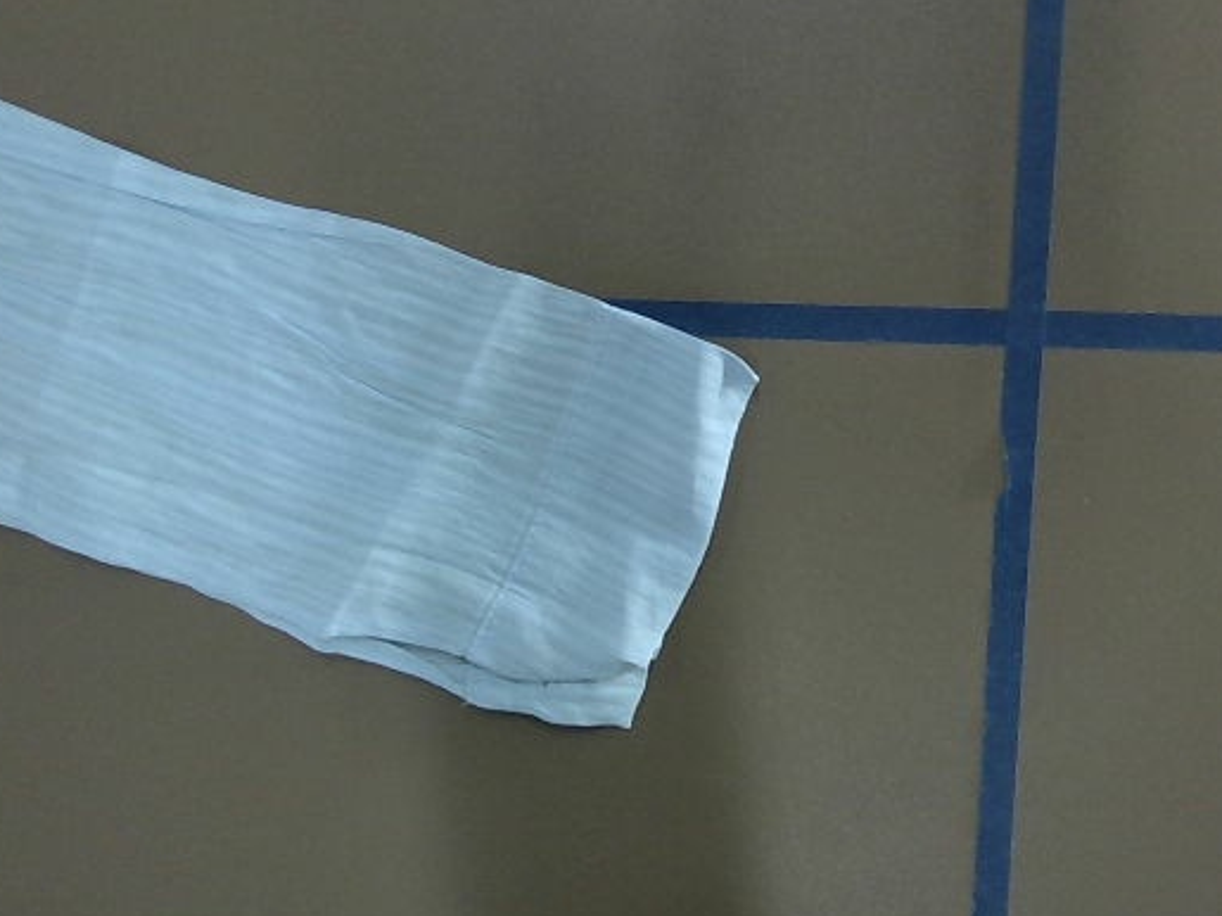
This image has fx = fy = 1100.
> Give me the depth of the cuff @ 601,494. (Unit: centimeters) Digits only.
31.8
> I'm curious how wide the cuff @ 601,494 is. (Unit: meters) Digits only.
0.050
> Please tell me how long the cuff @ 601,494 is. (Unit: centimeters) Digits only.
11.9
